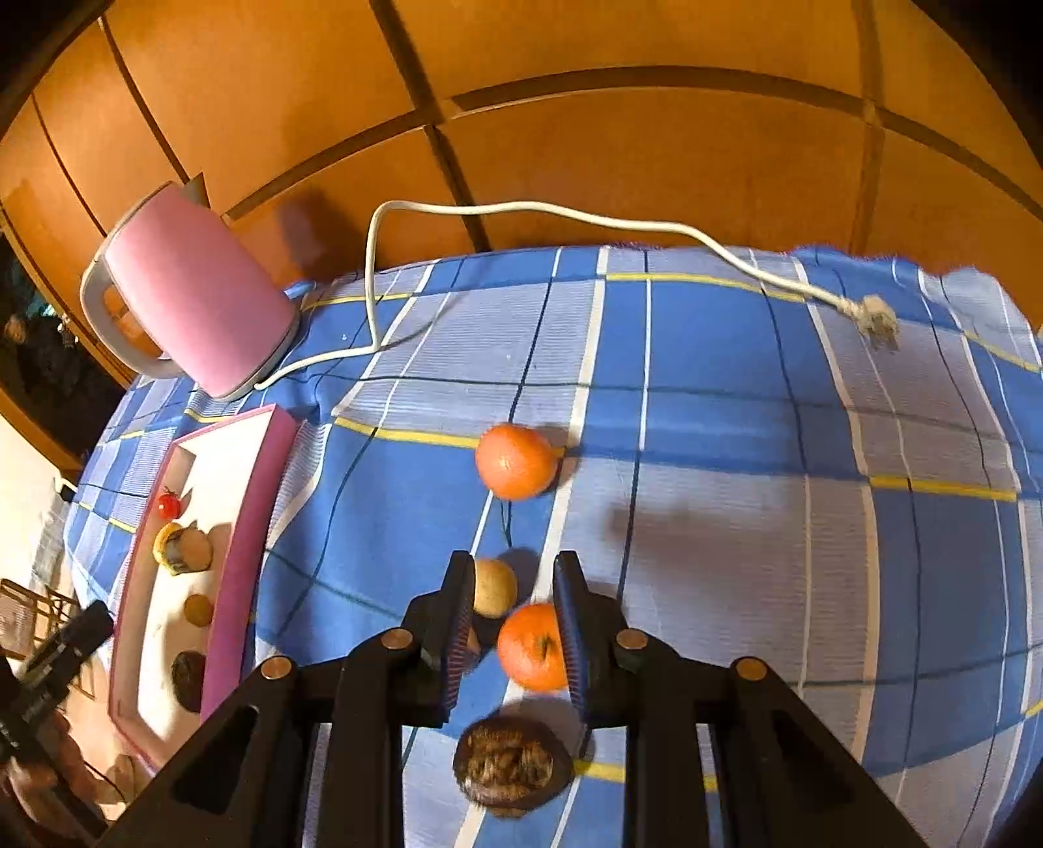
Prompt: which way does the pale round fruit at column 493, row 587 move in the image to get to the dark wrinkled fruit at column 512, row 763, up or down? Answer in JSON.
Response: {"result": "down"}

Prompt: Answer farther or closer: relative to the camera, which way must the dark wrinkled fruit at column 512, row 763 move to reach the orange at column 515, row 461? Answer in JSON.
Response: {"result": "farther"}

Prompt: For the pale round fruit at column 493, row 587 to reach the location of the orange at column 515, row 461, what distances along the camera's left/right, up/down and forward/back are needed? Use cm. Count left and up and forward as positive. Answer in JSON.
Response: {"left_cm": -1.0, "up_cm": 5.5, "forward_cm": 1.7}

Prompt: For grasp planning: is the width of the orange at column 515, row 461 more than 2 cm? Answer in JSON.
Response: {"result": true}

